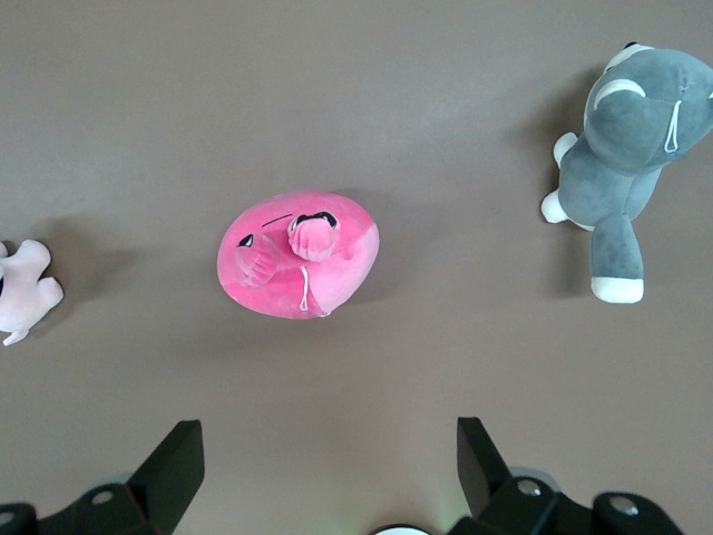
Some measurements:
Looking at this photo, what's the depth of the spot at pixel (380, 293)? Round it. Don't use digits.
Fifty-nine centimetres.
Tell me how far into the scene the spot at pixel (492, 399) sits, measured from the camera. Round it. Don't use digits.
Sixty-two centimetres.
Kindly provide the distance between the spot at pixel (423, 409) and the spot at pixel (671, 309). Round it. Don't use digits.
Thirty-seven centimetres.
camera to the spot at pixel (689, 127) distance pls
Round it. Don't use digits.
Forty centimetres.
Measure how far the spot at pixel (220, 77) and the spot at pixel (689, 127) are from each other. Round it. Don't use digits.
Fifty-one centimetres.
